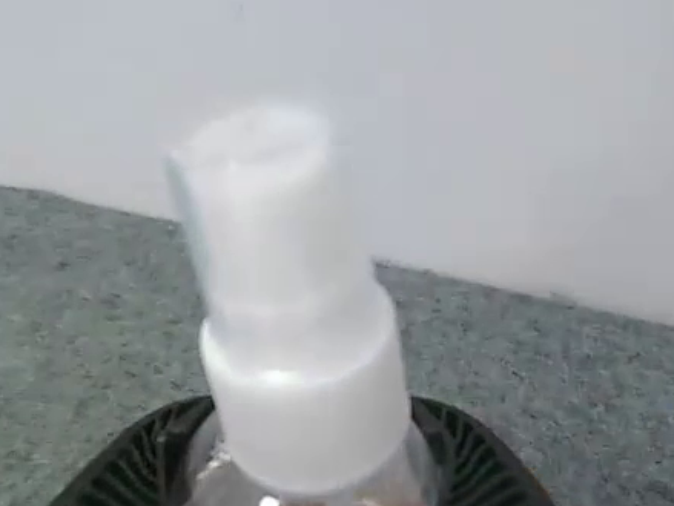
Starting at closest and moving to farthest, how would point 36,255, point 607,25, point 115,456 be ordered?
point 115,456 → point 607,25 → point 36,255

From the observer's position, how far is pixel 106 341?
14.58 inches

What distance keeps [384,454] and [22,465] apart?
0.268 metres

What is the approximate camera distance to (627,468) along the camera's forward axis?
12.51 inches

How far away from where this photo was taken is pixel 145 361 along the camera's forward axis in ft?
1.182

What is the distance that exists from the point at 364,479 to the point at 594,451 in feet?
0.850

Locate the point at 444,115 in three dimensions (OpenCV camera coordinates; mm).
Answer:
(52, -67, 337)

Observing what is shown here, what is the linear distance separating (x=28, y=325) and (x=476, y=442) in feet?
1.084

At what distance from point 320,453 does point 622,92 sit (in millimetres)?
264

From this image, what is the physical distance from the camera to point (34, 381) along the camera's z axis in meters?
0.350

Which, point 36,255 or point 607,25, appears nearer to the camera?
point 607,25

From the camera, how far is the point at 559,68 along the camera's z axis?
307mm

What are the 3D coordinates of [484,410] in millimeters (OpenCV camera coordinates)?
(73, 77, 338)

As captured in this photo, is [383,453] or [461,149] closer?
[383,453]

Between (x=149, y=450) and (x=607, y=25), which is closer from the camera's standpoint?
(x=149, y=450)

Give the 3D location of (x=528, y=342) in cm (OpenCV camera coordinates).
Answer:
(10.3, 4.8, 37.0)

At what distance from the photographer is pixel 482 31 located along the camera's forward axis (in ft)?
1.005

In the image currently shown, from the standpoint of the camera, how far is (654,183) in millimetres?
327

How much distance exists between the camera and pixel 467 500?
0.316 ft

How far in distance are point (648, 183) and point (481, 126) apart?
8.3 cm

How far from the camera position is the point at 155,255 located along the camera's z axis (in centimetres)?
42.1

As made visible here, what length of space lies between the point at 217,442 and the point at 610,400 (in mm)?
287

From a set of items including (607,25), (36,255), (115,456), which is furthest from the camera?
(36,255)
